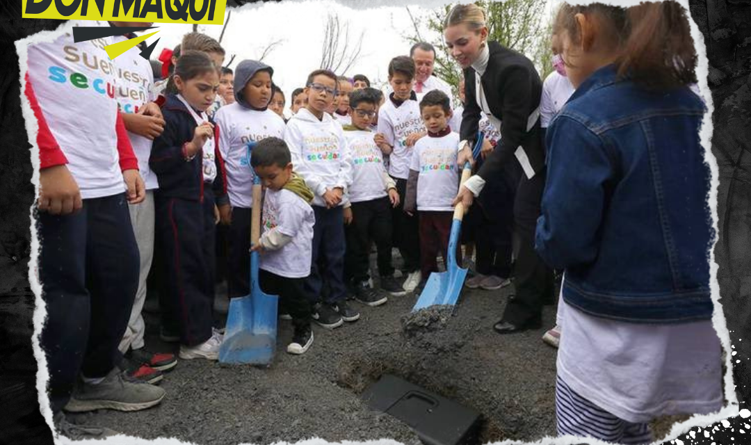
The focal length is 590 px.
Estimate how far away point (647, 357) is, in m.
1.493
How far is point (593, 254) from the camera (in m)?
1.508
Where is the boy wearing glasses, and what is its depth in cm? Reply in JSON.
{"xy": [329, 196], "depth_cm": 322.7}
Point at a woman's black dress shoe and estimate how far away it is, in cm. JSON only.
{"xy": [517, 327], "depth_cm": 292.4}
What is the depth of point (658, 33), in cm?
139.4
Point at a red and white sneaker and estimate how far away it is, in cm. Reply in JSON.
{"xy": [153, 359], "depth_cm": 250.2}
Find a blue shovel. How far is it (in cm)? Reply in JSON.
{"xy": [251, 310], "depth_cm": 292.4}
